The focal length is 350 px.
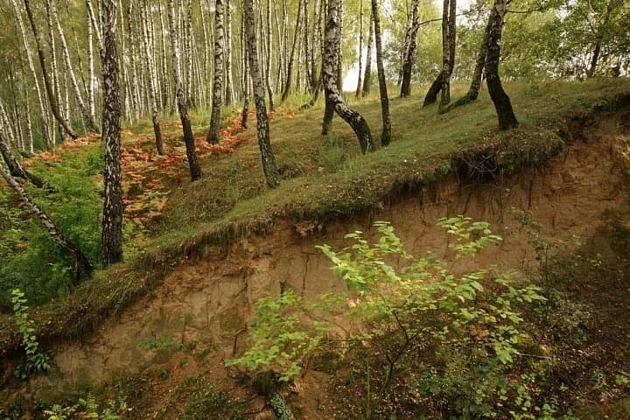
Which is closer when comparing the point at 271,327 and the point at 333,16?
the point at 271,327

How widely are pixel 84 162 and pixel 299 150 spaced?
5539 millimetres

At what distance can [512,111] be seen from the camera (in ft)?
22.4

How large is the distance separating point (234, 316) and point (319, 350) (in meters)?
1.60

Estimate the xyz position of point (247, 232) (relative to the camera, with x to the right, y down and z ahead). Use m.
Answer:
(-1.19, 0.39, 6.08)

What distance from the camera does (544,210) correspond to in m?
6.67

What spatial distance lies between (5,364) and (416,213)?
732cm

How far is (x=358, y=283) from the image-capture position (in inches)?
106

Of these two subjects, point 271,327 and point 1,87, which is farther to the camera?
point 1,87

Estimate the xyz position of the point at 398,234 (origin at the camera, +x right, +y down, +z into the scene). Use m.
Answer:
(1.50, 0.45, 6.21)

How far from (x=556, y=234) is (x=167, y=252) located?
7.25m

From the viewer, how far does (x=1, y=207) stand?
27.8 feet

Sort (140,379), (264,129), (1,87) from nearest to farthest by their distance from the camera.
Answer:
(140,379) < (264,129) < (1,87)

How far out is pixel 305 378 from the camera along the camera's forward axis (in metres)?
5.43

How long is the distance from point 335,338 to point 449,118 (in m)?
6.73

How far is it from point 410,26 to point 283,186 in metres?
9.28

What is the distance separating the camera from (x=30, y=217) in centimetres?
864

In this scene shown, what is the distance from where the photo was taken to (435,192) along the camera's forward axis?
6.34 m

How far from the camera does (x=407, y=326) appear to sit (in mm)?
5137

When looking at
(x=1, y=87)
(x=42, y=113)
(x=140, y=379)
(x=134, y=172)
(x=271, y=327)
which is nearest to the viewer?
(x=271, y=327)

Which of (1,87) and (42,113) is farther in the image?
(1,87)

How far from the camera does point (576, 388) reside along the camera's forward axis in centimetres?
472

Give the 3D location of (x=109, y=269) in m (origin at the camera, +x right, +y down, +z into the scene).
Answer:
(-3.71, 1.07, 6.25)
